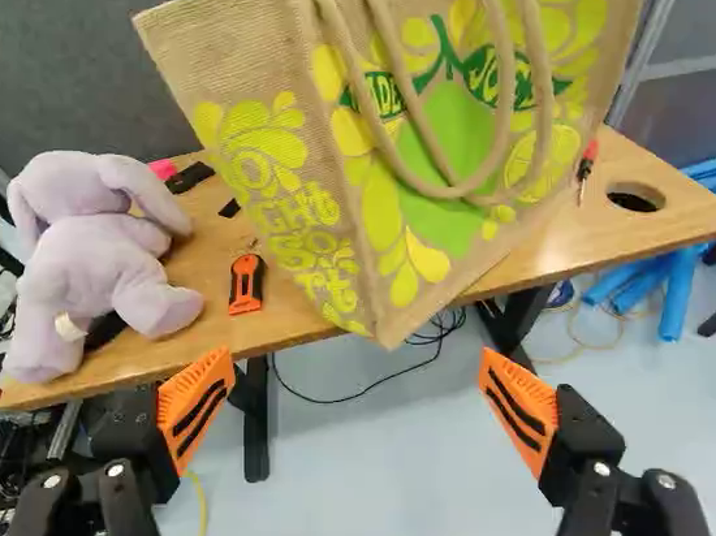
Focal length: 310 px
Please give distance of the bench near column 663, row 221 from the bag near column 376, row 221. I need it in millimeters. about 420mm
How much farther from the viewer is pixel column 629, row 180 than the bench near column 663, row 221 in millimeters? about 77mm
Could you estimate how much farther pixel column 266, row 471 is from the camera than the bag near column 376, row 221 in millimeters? about 521mm
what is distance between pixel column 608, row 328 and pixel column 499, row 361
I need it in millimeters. about 1159mm
